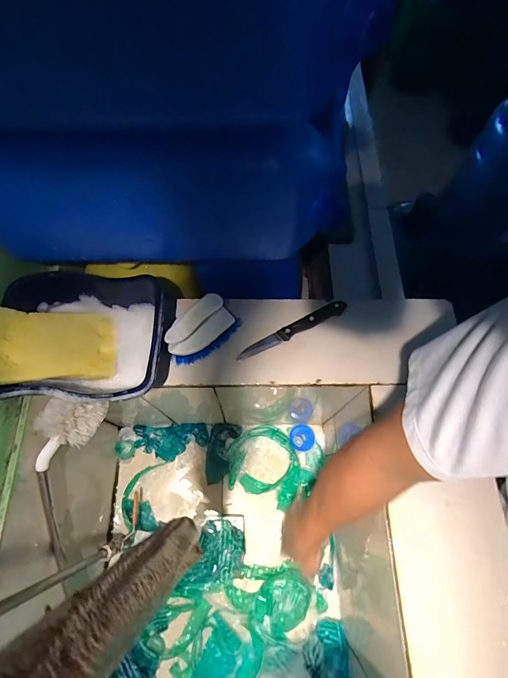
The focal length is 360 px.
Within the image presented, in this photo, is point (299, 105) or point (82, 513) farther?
point (82, 513)

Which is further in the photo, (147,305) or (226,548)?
(226,548)

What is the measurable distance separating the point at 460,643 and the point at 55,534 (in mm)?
539

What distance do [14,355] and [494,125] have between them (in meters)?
1.081

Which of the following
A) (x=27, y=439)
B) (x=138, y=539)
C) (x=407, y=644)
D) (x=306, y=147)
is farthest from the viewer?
(x=138, y=539)

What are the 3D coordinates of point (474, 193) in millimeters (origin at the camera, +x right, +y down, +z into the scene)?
(570, -375, 938)

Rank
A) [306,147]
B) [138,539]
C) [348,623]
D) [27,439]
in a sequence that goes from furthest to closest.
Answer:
[138,539], [348,623], [27,439], [306,147]

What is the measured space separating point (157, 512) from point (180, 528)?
404mm

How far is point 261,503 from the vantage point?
77.6cm

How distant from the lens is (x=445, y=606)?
41.0cm

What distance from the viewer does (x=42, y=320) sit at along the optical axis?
1.490 feet

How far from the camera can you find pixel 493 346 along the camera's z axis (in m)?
0.231

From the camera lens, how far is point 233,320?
50.5 centimetres

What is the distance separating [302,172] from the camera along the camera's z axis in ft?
1.224

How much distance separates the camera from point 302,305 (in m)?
0.554

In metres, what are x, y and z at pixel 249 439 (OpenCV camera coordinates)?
(-0.011, 0.226, 0.819)

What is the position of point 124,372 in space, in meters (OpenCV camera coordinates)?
(-0.174, 0.045, 0.488)

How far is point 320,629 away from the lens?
67.4cm

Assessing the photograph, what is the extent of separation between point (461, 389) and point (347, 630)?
2.140 ft

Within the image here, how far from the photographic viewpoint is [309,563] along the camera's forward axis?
539 millimetres

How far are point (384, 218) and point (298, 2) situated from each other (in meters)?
0.558

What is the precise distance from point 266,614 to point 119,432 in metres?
0.474
